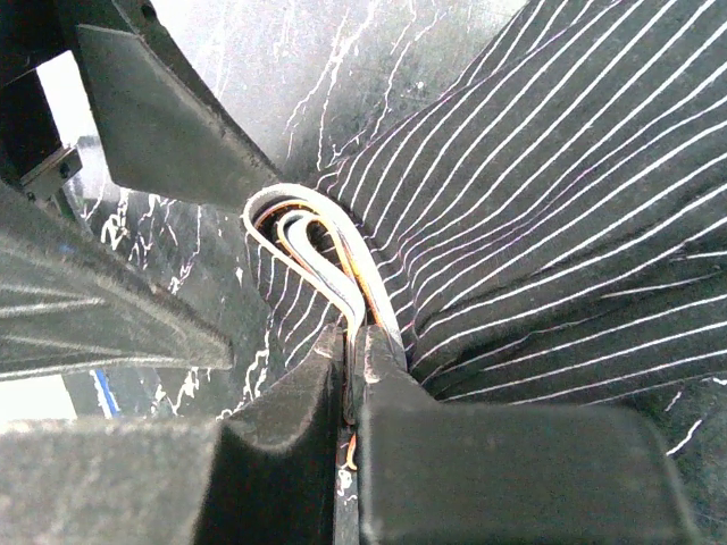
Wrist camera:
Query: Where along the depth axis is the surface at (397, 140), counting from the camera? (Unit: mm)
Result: Approximately 147 mm.
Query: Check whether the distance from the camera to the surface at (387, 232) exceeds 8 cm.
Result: Yes.
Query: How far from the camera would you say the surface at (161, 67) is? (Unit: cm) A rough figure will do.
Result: 16 cm, roughly.
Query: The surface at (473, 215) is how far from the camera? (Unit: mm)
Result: 132 mm from the camera.
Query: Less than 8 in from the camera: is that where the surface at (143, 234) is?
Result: No.
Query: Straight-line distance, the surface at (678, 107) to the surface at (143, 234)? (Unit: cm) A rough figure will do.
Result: Approximately 27 cm.
